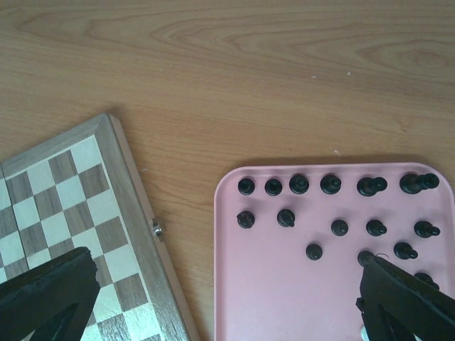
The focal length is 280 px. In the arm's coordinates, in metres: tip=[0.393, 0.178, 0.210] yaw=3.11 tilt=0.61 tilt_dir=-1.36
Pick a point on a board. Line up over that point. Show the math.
Board: pixel (73, 192)
Going straight down, the gripper lands at: (264, 230)
Gap right in the image ≈ -0.204 m
Gap up in the image ≈ 0.038 m
Image right, in the arm's axes = (cos(yaw), sin(yaw)) = (cos(3.11), sin(3.11)) = (-1.000, 0.032)
Image up, in the arm's axes = (-sin(yaw), cos(yaw)) = (-0.032, -1.000)
Move = gap right * image right + gap up * image up = -0.204 * (-1.000, 0.032) + 0.038 * (-0.032, -1.000) = (0.203, -0.045) m
Goal = tip + move = (0.393, 0.178) + (0.203, -0.045) = (0.596, 0.133) m
Length of the move = sqrt(0.203^2 + (-0.045)^2) = 0.208 m
Lined up already (within 0.02 m)? 0.208 >= 0.02, so no
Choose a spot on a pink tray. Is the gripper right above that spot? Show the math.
Pink tray: pixel (277, 295)
Going straight down, the gripper lands at: (264, 230)
Gap right in the image ≈ 0.012 m
Gap up in the image ≈ -0.064 m
Image right, in the arm's axes = (cos(yaw), sin(yaw)) = (cos(3.11), sin(3.11)) = (-1.000, 0.032)
Image up, in the arm's axes = (-sin(yaw), cos(yaw)) = (-0.032, -1.000)
Move = gap right * image right + gap up * image up = 0.012 * (-1.000, 0.032) + (-0.064) * (-0.032, -1.000) = (-0.010, 0.064) m
Goal = tip + move = (0.393, 0.178) + (-0.010, 0.064) = (0.383, 0.242) m
Length of the move = sqrt((-0.010)^2 + 0.064^2) = 0.065 m
Lined up (within 0.02 m)? 0.065 >= 0.02, so no
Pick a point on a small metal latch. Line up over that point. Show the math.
Small metal latch: pixel (155, 225)
Going straight down, the gripper lands at: (264, 230)
Gap right in the image ≈ -0.113 m
Gap up in the image ≈ 0.002 m
Image right, in the arm's axes = (cos(yaw), sin(yaw)) = (cos(3.11), sin(3.11)) = (-1.000, 0.032)
Image up, in the arm's axes = (-sin(yaw), cos(yaw)) = (-0.032, -1.000)
Move = gap right * image right + gap up * image up = -0.113 * (-1.000, 0.032) + 0.002 * (-0.032, -1.000) = (0.113, -0.006) m
Goal = tip + move = (0.393, 0.178) + (0.113, -0.006) = (0.506, 0.172) m
Length of the move = sqrt(0.113^2 + (-0.006)^2) = 0.113 m
Lined up already (within 0.02 m)? 0.113 >= 0.02, so no
